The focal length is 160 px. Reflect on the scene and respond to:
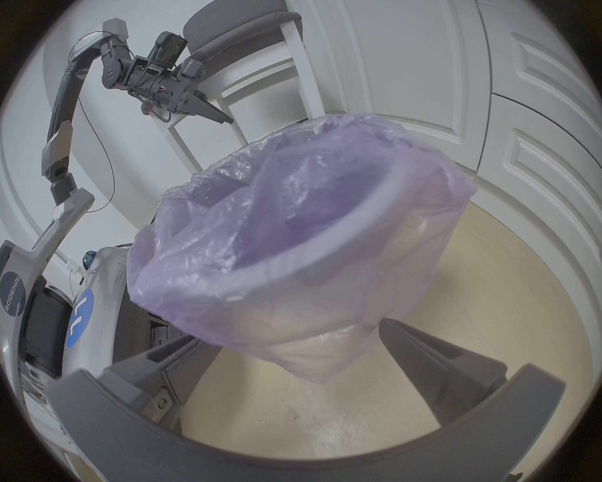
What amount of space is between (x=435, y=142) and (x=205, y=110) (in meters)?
0.48

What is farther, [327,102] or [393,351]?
[327,102]

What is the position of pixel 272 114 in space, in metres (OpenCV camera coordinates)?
(-0.172, -0.760, 0.815)

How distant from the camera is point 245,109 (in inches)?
29.38

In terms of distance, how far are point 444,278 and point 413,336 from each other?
262 millimetres

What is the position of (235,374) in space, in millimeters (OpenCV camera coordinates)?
(-118, 240, 229)

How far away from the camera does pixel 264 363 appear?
0.772ft

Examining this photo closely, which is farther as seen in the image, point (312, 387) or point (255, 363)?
point (255, 363)

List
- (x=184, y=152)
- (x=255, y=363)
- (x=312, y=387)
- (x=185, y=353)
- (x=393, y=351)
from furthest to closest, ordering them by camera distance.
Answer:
(x=184, y=152), (x=255, y=363), (x=312, y=387), (x=393, y=351), (x=185, y=353)

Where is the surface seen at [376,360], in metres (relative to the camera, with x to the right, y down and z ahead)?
(0.111, 0.175, 0.194)

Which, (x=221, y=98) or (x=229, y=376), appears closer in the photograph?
(x=229, y=376)

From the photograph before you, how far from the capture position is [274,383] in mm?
210

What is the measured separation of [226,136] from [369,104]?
76.6cm

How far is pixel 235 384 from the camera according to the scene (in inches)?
8.57

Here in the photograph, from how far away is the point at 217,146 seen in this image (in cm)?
79.1

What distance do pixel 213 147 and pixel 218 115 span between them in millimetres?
781

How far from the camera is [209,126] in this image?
2.266ft

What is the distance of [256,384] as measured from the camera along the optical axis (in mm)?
214

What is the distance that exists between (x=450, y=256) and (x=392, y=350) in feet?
0.96

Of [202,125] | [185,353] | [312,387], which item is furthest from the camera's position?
[202,125]

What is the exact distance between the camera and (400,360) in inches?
2.56

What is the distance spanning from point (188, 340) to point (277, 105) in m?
1.13

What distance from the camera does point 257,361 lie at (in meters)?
0.24
